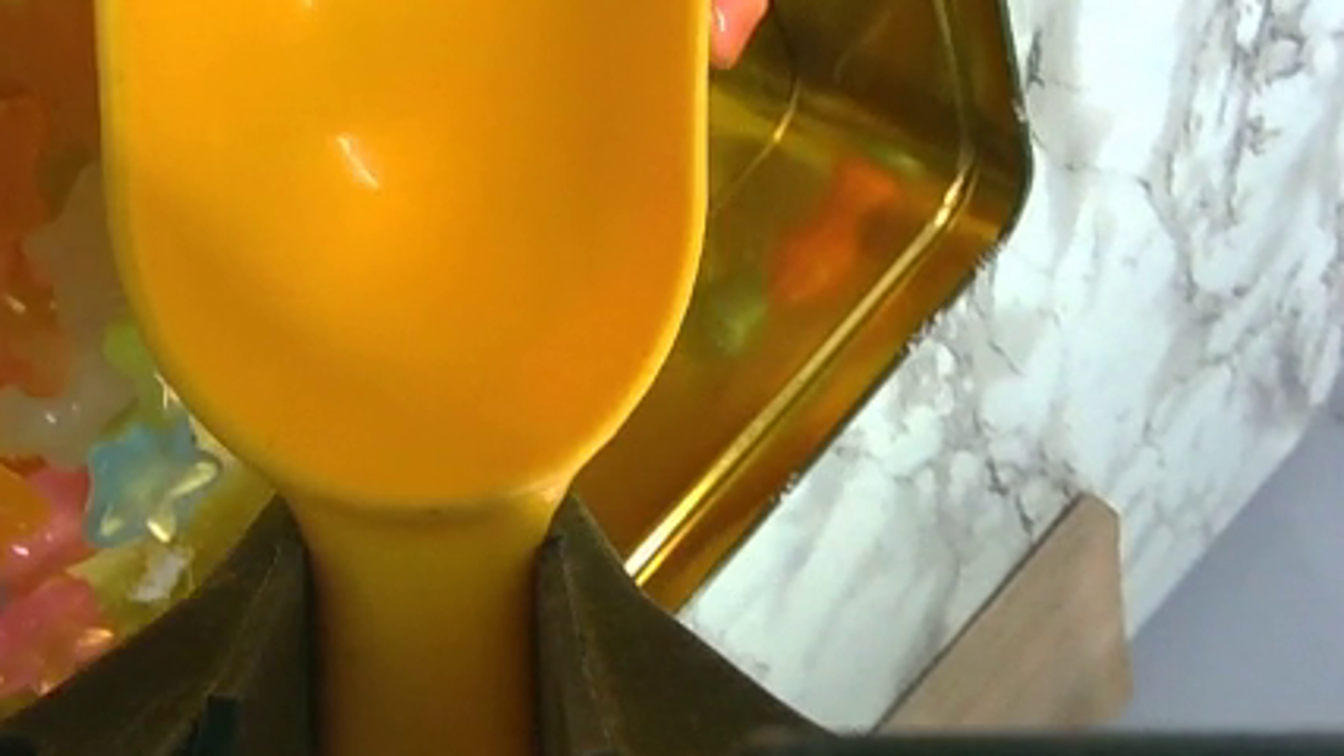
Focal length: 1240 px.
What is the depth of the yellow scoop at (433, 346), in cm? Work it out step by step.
True size ≈ 5.2 cm
Endpoints: (152, 346), (668, 346)
Size in pixels = 668 − 152 = 516 px
Depth = focal length × true size / size in pixels = 1240 × 5.2 / 516 = 12.5 cm
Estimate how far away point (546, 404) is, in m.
0.12
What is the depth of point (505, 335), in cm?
12.9
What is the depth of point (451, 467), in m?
0.12
